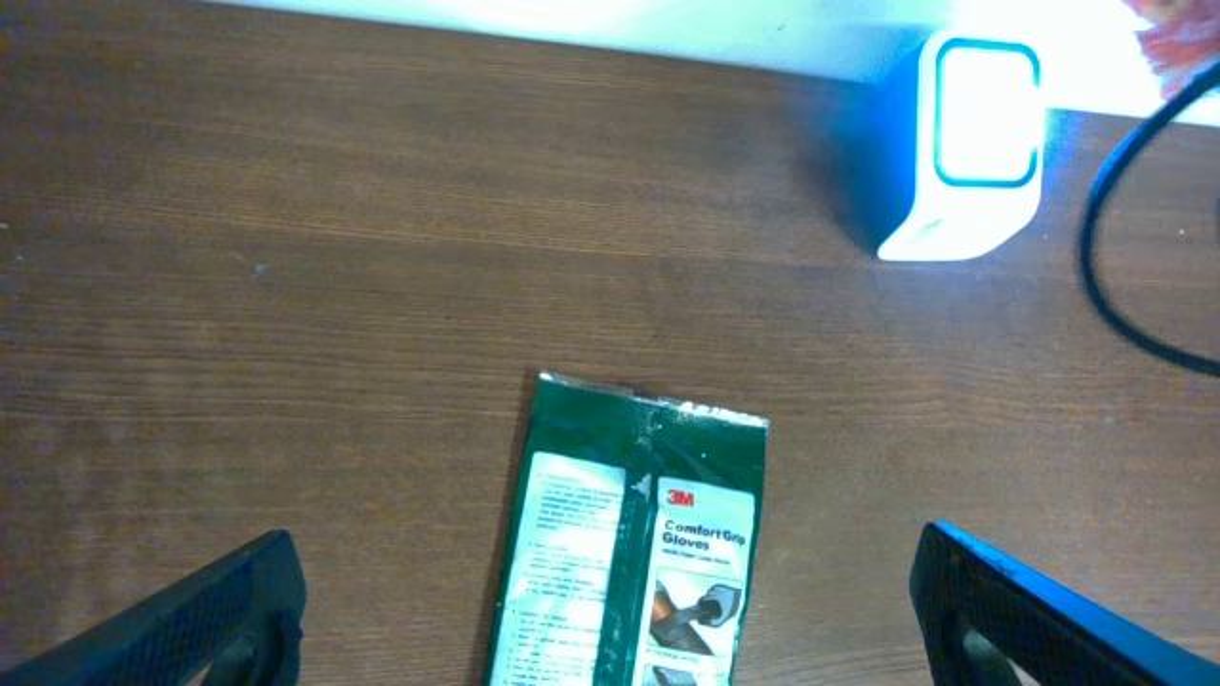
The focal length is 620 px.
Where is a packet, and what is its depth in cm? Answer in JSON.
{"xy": [633, 530], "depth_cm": 33.7}
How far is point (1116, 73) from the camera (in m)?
0.451
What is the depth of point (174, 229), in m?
0.334
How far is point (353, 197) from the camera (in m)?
0.359
